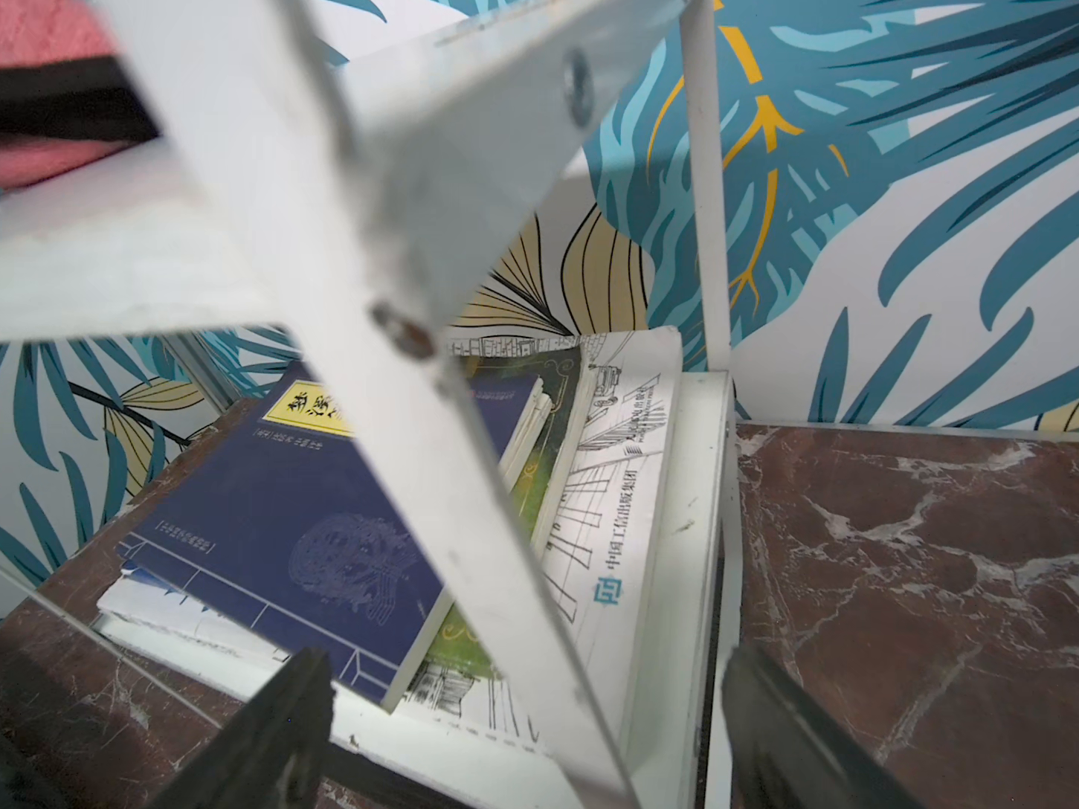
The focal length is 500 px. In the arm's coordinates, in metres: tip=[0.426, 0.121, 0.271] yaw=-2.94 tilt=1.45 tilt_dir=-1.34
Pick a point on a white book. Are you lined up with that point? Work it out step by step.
White book: at (628, 486)
Where the gripper would land if lowered vertically: below the picture
Gap right in the picture ≈ 0.027 m
Gap up in the picture ≈ 0.100 m
Picture right, in the arm's axes = (cos(yaw), sin(yaw)) = (cos(-2.94), sin(-2.94)) = (-0.980, -0.200)
Picture up, in the arm's axes = (-sin(yaw), cos(yaw)) = (0.200, -0.980)
Move = gap right × picture right + gap up × picture up = 0.027 × (-0.980, -0.200) + 0.100 × (0.200, -0.980) = (-0.006, -0.103) m
New position = tip + move = (0.426, 0.121) + (-0.006, -0.103) = (0.420, 0.018) m
Length of the move = √((-0.006)² + (-0.103)²) = 0.103 m
Lined up (within 0.02 m)? 0.103 ≥ 0.02, so no
